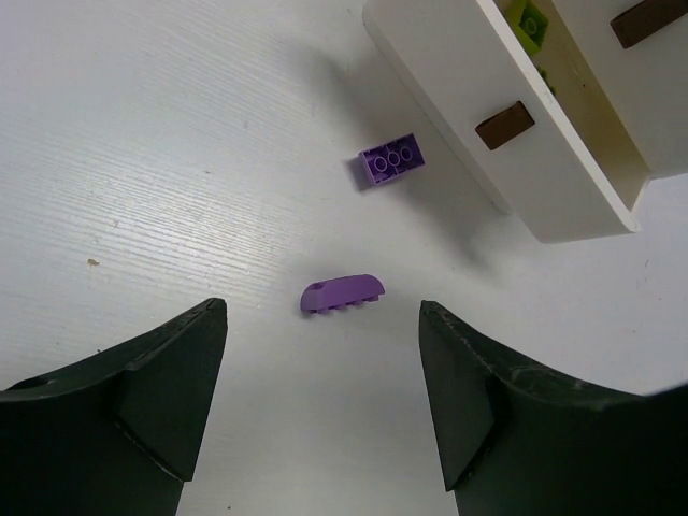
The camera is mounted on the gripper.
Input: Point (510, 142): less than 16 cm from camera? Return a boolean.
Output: false
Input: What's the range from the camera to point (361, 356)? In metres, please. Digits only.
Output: 0.366
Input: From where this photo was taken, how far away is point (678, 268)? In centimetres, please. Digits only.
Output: 66.1
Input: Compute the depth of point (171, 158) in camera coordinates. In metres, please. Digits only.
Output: 0.306
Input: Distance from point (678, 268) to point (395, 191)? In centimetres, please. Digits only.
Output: 55.7
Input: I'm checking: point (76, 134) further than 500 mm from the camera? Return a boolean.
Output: false
